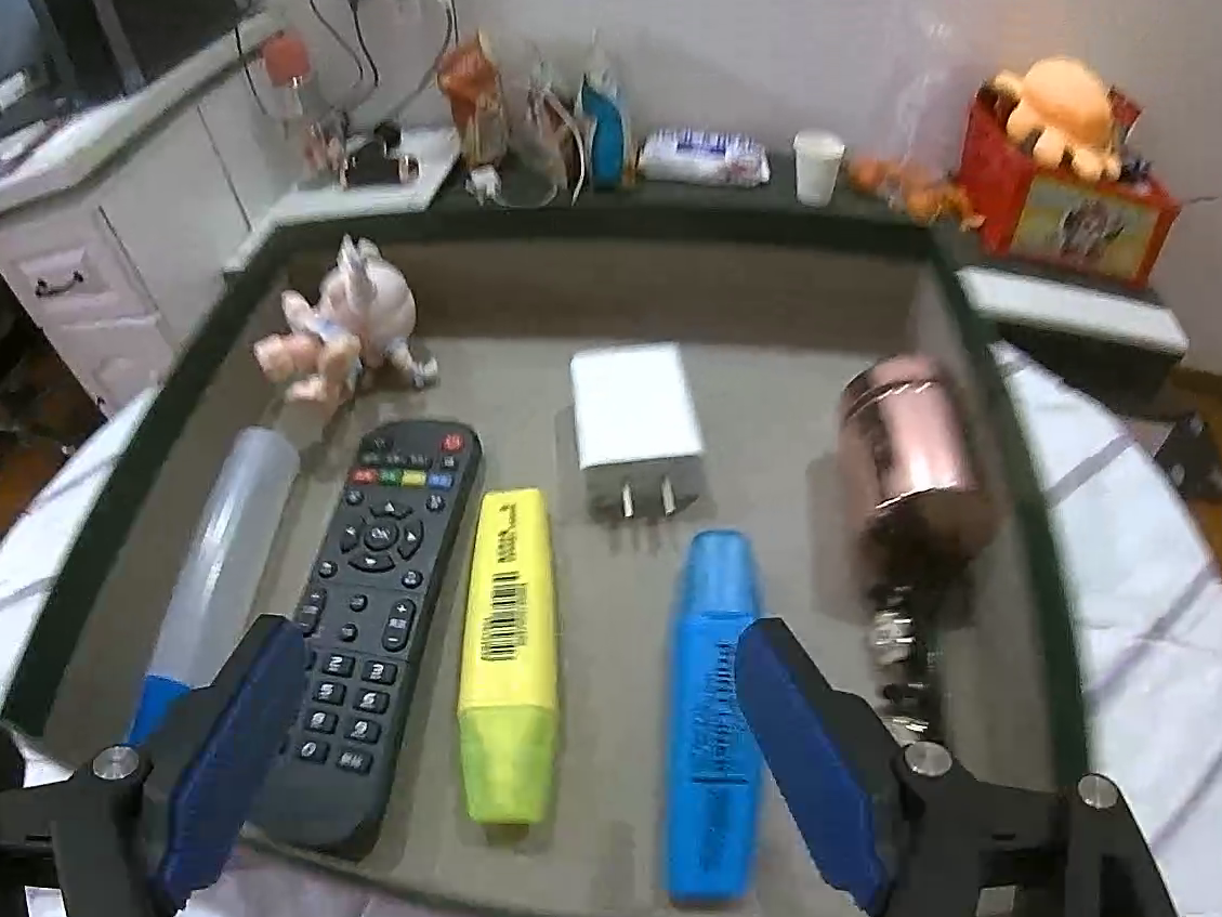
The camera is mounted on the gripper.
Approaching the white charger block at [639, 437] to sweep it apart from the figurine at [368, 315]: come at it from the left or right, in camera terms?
left
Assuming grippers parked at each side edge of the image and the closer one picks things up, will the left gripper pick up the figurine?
yes
